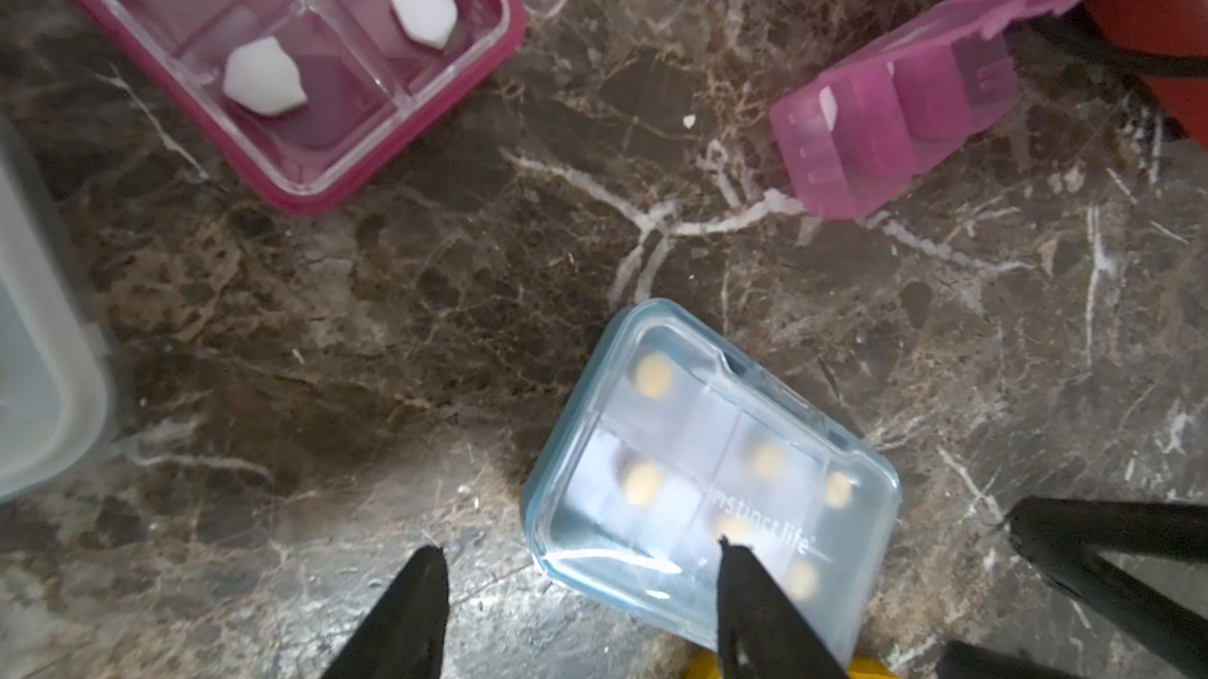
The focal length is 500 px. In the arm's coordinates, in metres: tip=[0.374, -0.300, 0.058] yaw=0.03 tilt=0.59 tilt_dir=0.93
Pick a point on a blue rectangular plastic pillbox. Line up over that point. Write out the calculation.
Blue rectangular plastic pillbox: at (688, 452)
Spot straight below the gripper: (538, 519)
Error right in the picture: about 0.049 m
Error up in the picture: about 0.006 m
Picture right, in the arm's axes = (cos(yaw), sin(yaw)) = (cos(0.03), sin(0.03)) = (1.000, 0.030)
Picture up, in the arm's axes = (-sin(yaw), cos(yaw)) = (-0.030, 1.000)
Move = error right * picture right + error up * picture up = 0.049 * (1.000, 0.030) + 0.006 * (-0.030, 1.000) = (0.049, 0.007) m
Target = tip + move = (0.374, -0.300) + (0.049, 0.007) = (0.423, -0.293) m
Distance to move = sqrt(0.049^2 + 0.007^2) = 0.049 m
Lined up before the move (within 0.02 m)? 0.049 >= 0.02, so no
